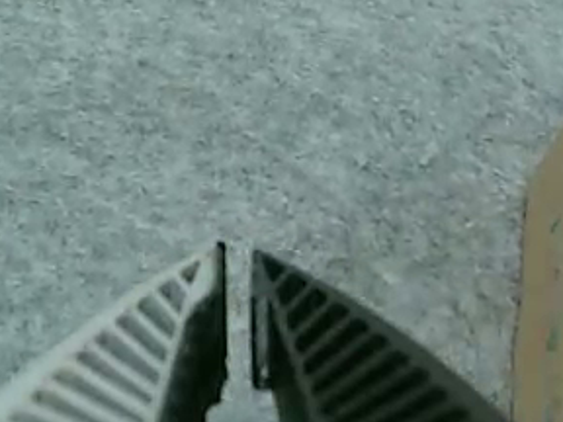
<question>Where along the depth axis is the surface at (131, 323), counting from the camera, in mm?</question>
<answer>113 millimetres</answer>
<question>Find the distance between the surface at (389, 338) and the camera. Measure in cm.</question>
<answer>11 centimetres</answer>
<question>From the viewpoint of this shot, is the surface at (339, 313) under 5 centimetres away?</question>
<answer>No</answer>
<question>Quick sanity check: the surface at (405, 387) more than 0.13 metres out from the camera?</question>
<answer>No</answer>
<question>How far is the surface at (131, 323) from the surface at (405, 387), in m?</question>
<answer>0.03 metres</answer>
